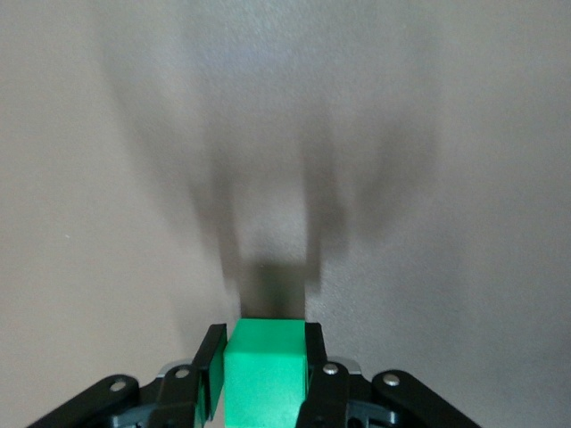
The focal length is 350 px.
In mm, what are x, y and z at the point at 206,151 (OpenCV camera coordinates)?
(-38, -30, 161)

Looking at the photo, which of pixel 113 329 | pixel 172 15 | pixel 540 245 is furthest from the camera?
pixel 113 329

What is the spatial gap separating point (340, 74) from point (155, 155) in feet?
0.303

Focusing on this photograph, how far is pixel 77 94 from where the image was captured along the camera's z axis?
0.156 meters

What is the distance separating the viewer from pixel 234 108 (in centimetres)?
15.5

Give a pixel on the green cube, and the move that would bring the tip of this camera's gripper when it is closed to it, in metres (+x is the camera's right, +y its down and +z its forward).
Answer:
[265,371], offset (0.002, 0.004, -0.024)

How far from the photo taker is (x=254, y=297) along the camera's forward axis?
0.183 meters

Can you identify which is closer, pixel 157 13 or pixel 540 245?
pixel 157 13

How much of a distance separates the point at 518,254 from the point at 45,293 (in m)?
0.250

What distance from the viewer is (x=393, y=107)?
15.1 cm

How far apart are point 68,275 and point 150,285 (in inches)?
1.77

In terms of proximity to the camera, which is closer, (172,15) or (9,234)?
(172,15)

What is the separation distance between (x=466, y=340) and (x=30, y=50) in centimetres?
25.5

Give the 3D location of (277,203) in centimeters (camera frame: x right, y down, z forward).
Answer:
(-0.5, -0.6, 16.8)

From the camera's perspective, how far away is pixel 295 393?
5.46 inches

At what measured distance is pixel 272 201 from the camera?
6.59 inches

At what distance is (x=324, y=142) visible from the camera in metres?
0.157

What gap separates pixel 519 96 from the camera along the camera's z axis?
147mm
